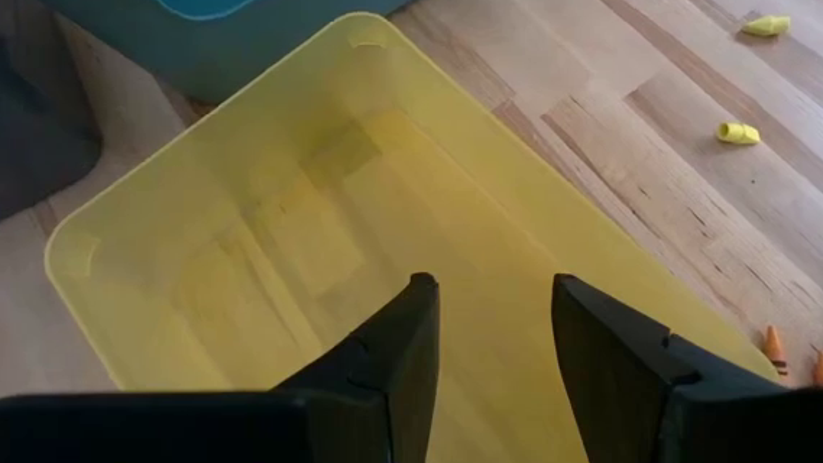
[request] Which way to the yellow bin at (x=175, y=264) from the tool tip, left or right?
1: right
2: left
[reply] 2
[request] how much further does the gripper need to advance to be level with the yellow bin at (x=175, y=264)
1: 0.086 meters
2: 0.137 meters
[reply] 2
